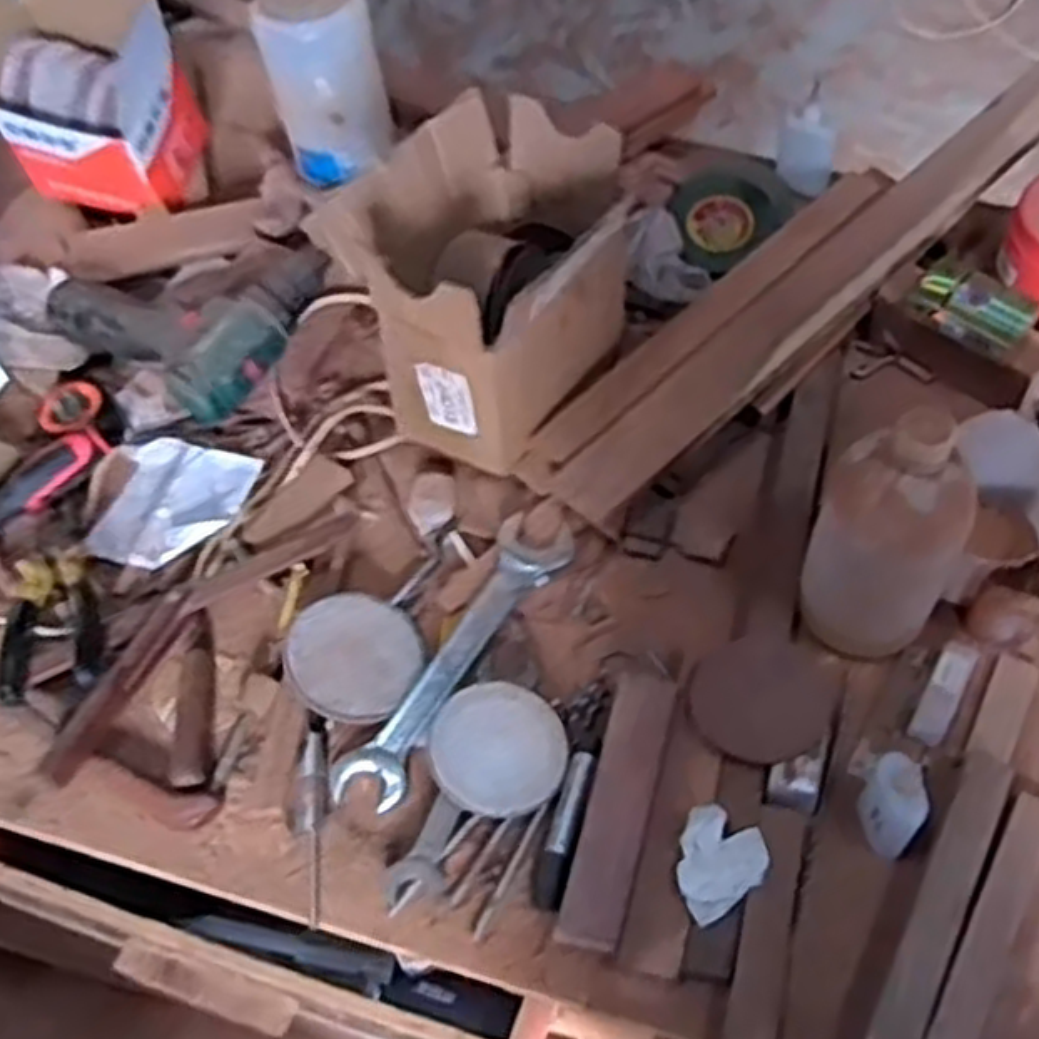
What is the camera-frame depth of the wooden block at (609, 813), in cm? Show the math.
Opposite edges: (654, 673), (584, 949)
Real size across the view ≈ 19.2 cm
Size in the image = √((654 - 584)² + (949 - 673)²) = 285 px
Focal length ≈ 1110 px
Distance from the camera = focal length × real size / size in the image = 1110 × 19.2 / 285 = 74.8 cm
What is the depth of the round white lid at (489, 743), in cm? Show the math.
Opposite edges: (426, 751), (569, 751)
Real size across the view ≈ 9.8 cm
Size in the image = 569 - 426 = 143 px
Distance from the camera = focal length × real size / size in the image = 1110 × 9.8 / 143 = 76.1 cm
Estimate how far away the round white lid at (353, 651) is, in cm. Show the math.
Opposite edges: (282, 659), (424, 659)
Real size across the view ≈ 10.1 cm
Size in the image = 424 - 282 = 142 px
Distance from the camera = focal length × real size / size in the image = 1110 × 10.1 / 142 = 79.0 cm
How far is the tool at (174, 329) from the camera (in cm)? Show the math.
Opposite edges: (46, 311), (327, 270)
Real size across the view ≈ 23.3 cm
Size in the image = √((327 - 46)² + (311 - 270)²) = 284 px
Distance from the camera = focal length × real size / size in the image = 1110 × 23.3 / 284 = 91.1 cm
